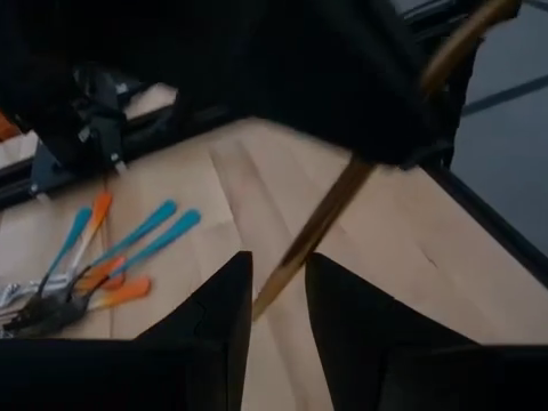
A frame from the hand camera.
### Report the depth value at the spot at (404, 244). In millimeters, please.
326 mm

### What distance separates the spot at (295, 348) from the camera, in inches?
11.0 in

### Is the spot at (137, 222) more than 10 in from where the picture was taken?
yes

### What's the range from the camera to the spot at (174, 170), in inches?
17.8 in

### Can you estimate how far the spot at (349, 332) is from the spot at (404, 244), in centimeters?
27.1 cm

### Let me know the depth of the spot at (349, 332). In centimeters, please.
7.4 cm

